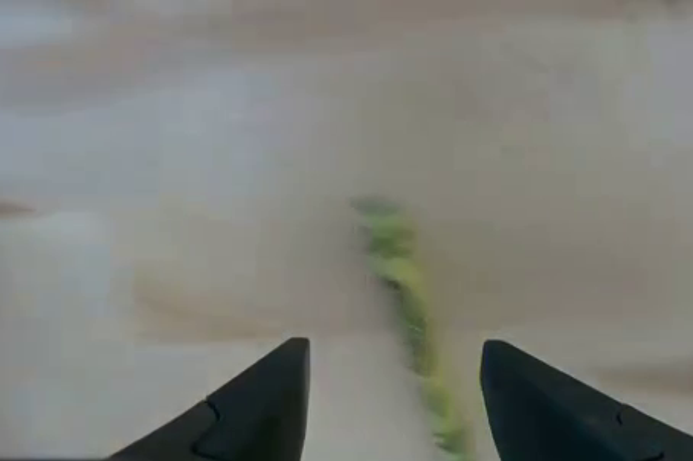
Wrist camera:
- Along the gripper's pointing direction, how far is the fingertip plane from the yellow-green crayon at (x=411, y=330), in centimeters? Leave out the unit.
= 3.4
